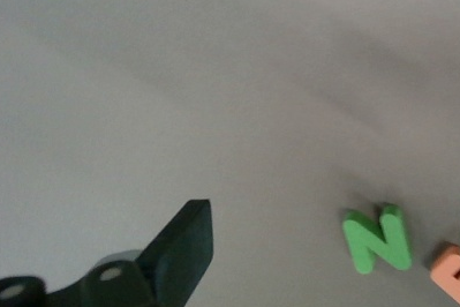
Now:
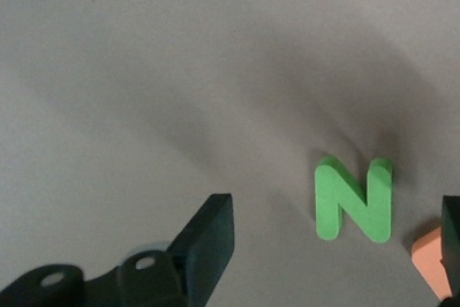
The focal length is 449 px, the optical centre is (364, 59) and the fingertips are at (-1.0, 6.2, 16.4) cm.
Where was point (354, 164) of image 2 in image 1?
[371, 213]
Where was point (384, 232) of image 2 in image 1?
[405, 260]
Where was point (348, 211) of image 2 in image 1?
[374, 250]
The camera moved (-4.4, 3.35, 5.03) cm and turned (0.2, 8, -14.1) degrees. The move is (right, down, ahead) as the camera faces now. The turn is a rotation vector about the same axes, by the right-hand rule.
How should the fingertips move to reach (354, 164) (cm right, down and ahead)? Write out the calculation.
In image 1: (371, 213)
Lens distortion: small
With the camera's turn undone = (371, 213) rotated by (-0.2, -8, 14.1) degrees = (270, 206)
Disparity in x = 270 − 354 = -84 px
Pixels from centre = 270 − 364 = -94 px
Depth = (focal length × move right − pixels from centre × move ahead) ÷ disparity = (449 × (-4.4) − (-94) × 5.03) ÷ (-84) = (-1975.6 − (-472.82)) ÷ (-84) = -1502.78 ÷ (-84) = 17.9 cm
Right of the camera = (x − centre x) × depth ÷ focal length = (354 − 364) × 17.9 ÷ 449 = -0.4 cm
Down from the camera = (y − centre y) × depth ÷ focal length = (164 − 59) × 17.9 ÷ 449 = 4.2 cm
Offset = (right, down, depth) − fingertips = (-0.4, 4.2, 17.9) − (-1.0, 6.2, 16.4) = (0.6, -2.0, 1.5) cm
Between the fingers? no
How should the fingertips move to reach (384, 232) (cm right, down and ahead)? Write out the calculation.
In image 1: (405, 260)
Lens distortion: small
With the camera's turn undone = (405, 260) rotated by (-0.2, -8, 14.1) degrees = (292, 259)
Disparity in x = 292 − 384 = -92 px
Pixels from centre = 292 − 364 = -72 px
Depth = (focal length × move right − pixels from centre × move ahead) ÷ disparity = (449 × (-4.4) − (-72) × 5.03) ÷ (-92) = (-1975.6 − (-362.16)) ÷ (-92) = -1613.44 ÷ (-92) = 17.5 cm
Right of the camera = (x − centre x) × depth ÷ focal length = (384 − 364) × 17.5 ÷ 449 = 0.8 cm
Down from the camera = (y − centre y) × depth ÷ focal length = (232 − 59) × 17.5 ÷ 449 = 6.7 cm
Offset = (right, down, depth) − fingertips = (0.8, 6.7, 17.5) − (-1.0, 6.2, 16.4) = (1.8, 0.5, 1.1) cm
Between the fingers? maybe
